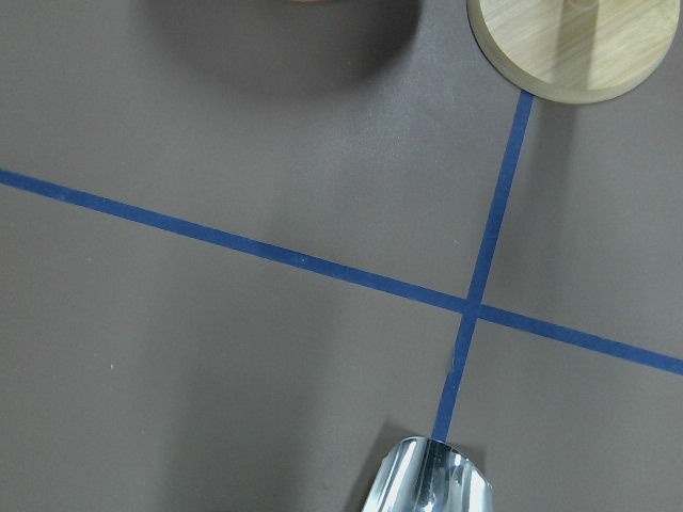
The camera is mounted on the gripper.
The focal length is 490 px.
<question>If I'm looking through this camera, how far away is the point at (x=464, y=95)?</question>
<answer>around 34.9 cm</answer>
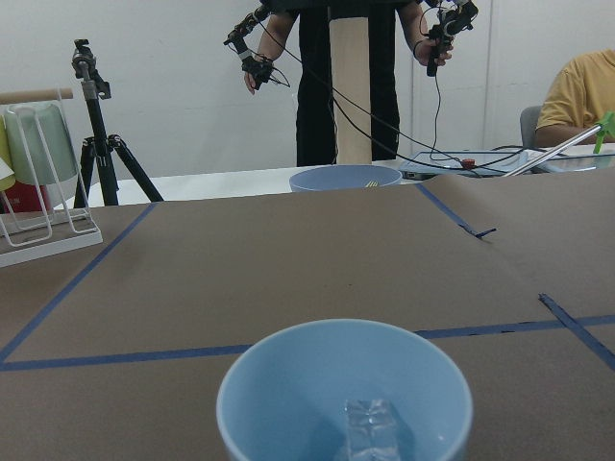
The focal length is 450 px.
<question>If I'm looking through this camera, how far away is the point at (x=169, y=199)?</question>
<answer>around 110.3 cm</answer>
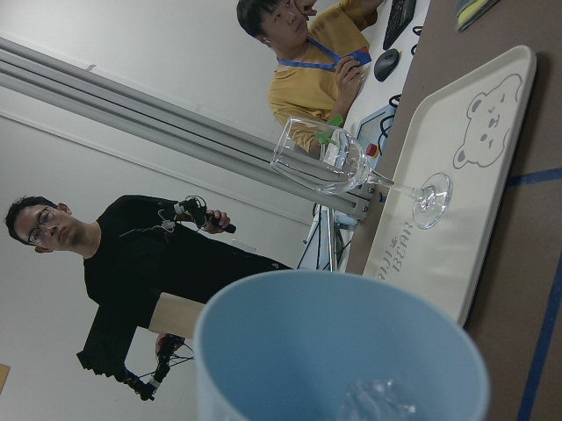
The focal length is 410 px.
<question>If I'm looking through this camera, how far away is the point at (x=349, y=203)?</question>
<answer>around 65.8 cm</answer>
